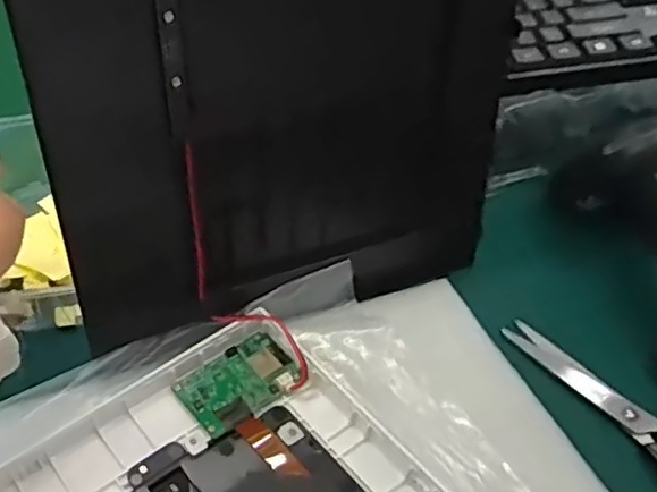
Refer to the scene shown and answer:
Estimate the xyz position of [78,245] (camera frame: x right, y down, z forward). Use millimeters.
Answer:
(-123, -1, 340)

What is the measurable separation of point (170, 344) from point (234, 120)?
0.424ft

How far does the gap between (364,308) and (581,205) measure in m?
0.17

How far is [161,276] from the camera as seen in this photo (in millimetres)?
363

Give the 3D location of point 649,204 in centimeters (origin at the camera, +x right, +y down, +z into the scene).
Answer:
(18.2, -2.1, 48.1)

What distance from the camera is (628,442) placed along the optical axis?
41.0 centimetres

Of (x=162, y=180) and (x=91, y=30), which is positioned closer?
(x=91, y=30)

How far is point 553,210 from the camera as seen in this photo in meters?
0.53

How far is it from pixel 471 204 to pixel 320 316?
112 millimetres

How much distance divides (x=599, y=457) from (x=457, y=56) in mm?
216

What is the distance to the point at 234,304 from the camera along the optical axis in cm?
40.4

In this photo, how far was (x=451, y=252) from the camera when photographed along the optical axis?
18.33 inches

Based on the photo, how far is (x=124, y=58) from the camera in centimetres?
30.3

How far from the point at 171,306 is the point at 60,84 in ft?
0.43

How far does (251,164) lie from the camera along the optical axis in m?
0.37

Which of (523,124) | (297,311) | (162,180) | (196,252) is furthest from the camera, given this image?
(523,124)

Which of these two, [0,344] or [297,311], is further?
[297,311]

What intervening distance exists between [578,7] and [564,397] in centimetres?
26.9

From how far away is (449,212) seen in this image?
17.69 inches

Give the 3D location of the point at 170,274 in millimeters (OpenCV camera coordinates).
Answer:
(-82, 15, 366)

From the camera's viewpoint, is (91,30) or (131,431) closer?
(91,30)

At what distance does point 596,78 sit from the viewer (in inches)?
20.28

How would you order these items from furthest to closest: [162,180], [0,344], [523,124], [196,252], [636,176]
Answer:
[523,124], [636,176], [196,252], [162,180], [0,344]
